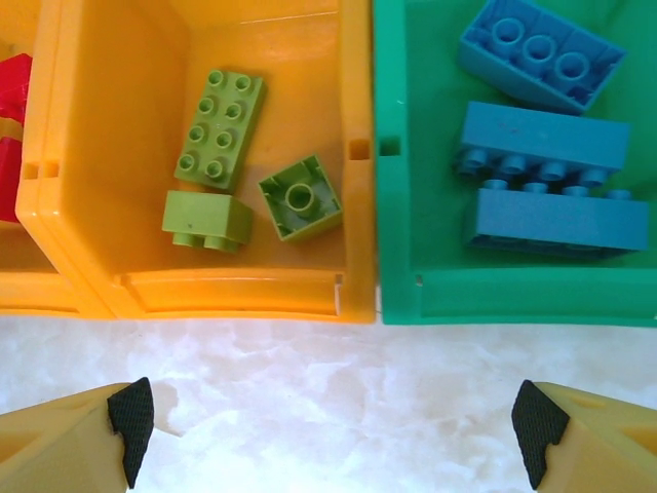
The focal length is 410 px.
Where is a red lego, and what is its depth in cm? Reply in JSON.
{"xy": [10, 146], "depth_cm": 21.1}
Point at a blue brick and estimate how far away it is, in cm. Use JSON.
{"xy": [552, 66], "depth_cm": 17.9}
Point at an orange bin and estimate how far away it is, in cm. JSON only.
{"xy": [121, 67], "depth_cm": 18.0}
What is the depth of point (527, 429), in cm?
8.8
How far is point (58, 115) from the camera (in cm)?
15.1
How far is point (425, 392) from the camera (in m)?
0.190
